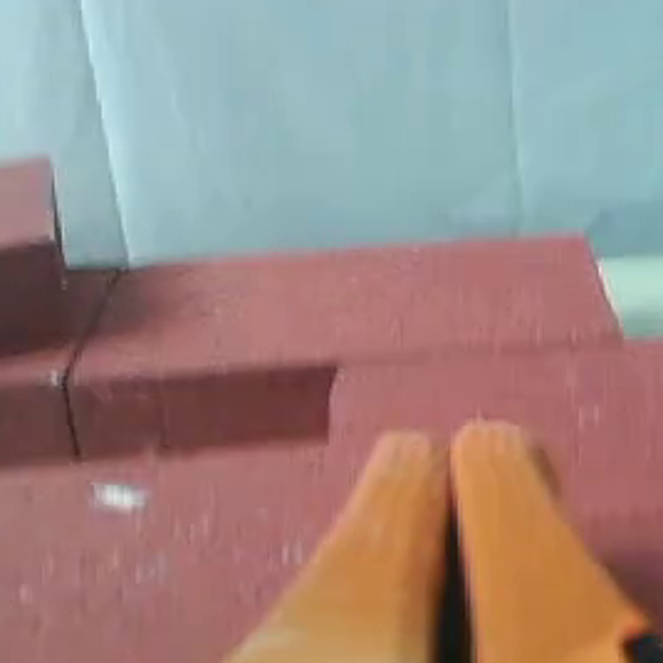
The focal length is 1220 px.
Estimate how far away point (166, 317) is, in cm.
56.5
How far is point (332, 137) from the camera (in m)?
0.740
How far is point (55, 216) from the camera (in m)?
0.558
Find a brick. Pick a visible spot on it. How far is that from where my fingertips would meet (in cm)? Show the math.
Where the fingertips would meet: pixel (455, 519), depth ~ 12.0 cm
Brick: pixel (213, 352), depth ~ 53.3 cm
Ahead = object depth - fingertip depth = 53.3 - 12.0 = 41.3 cm
Right of the fingertips ~ -10.7 cm
Down from the fingertips ~ 3.7 cm
Straight-line distance = sqrt(ahead**2 + right**2 + down**2) = sqrt(41.3**2 + (-10.7)**2 + 3.7**2) = 42.8 cm
